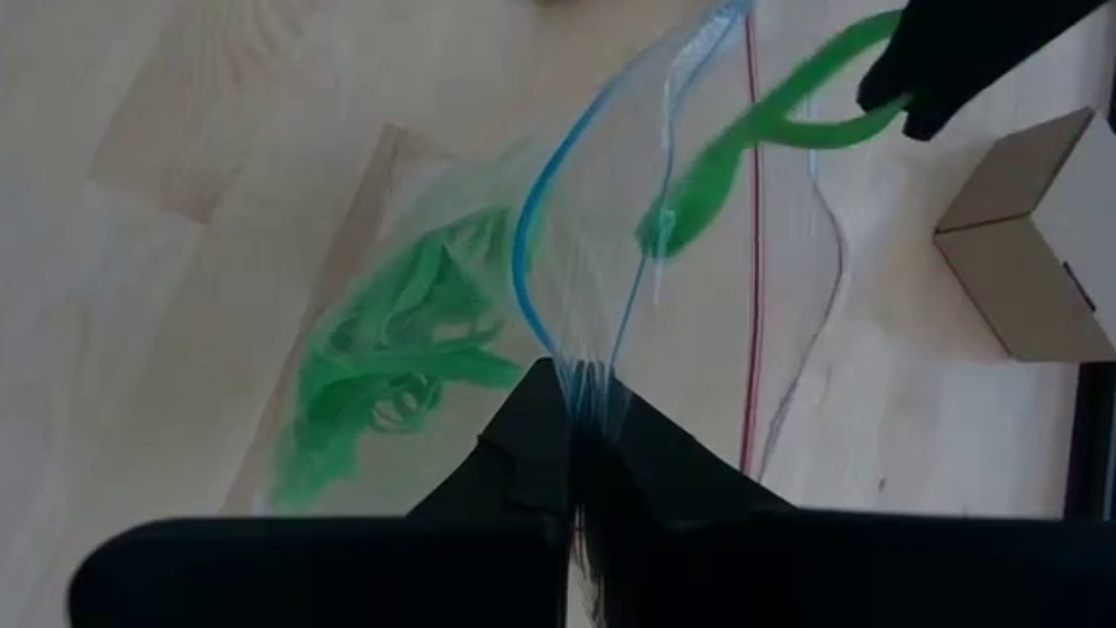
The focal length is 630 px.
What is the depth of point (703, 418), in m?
0.30
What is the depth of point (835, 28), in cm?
35.9
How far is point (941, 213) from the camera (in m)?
0.38
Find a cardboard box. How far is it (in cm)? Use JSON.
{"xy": [1028, 223], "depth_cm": 32.6}
